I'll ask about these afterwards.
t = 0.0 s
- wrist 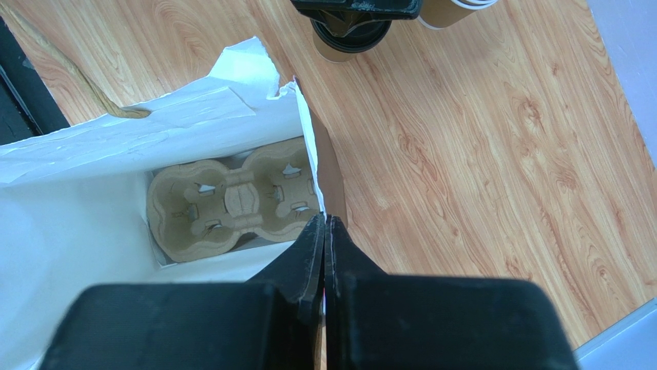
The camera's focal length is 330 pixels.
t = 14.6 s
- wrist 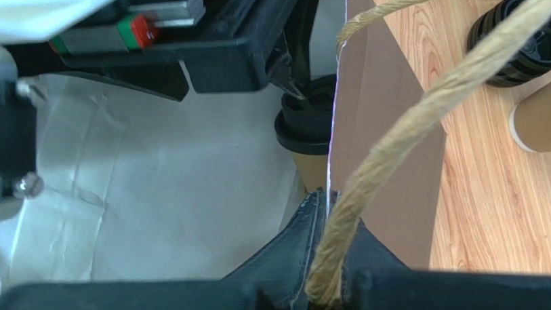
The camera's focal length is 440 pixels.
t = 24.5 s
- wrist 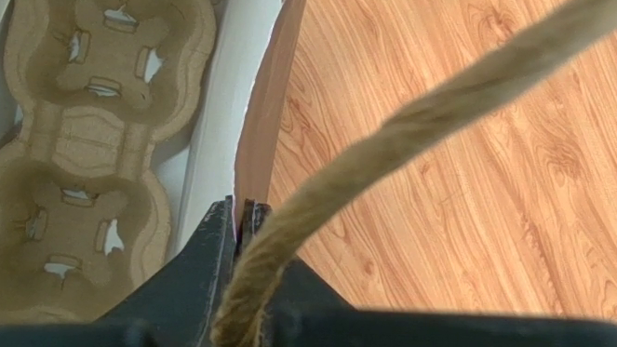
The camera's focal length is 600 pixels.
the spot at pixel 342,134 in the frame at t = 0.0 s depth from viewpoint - 44 centimeters
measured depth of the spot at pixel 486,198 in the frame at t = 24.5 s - 48 centimeters
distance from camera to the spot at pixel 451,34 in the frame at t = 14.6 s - 48 centimeters
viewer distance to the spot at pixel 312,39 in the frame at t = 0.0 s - 43 centimeters
